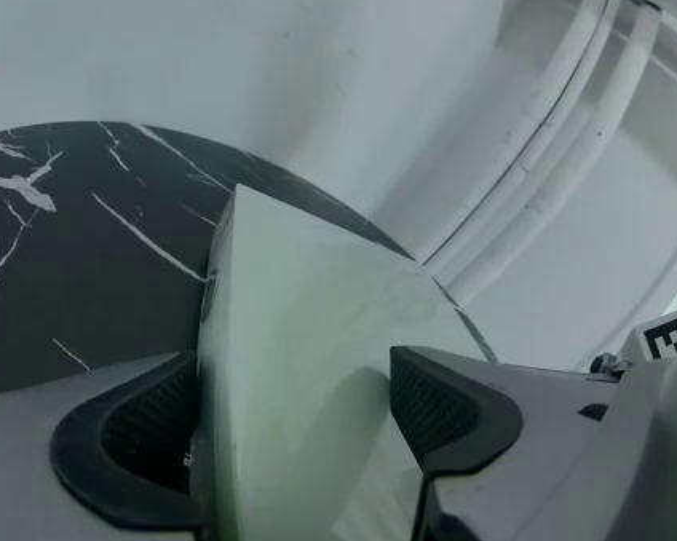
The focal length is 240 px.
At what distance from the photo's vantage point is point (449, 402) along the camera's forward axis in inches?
2.76

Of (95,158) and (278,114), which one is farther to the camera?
(278,114)

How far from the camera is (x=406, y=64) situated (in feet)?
1.59

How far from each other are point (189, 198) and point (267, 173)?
8.29 inches

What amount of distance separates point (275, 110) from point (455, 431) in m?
0.49

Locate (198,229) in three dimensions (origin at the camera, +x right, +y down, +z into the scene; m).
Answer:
(-0.122, -0.035, 0.187)

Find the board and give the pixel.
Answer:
(305, 369)

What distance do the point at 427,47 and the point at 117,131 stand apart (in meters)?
0.73

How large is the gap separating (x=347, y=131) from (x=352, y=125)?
2.0cm

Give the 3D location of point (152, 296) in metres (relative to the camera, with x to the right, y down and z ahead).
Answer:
(-0.113, 0.019, 0.122)

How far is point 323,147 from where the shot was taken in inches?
21.24

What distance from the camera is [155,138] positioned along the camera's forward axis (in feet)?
0.77

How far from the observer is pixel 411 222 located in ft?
2.94

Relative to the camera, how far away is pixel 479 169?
0.65 metres

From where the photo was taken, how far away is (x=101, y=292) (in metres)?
0.10

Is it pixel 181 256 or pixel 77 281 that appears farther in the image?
pixel 181 256

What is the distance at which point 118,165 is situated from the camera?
0.16m

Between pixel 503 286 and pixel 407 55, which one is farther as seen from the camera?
pixel 503 286
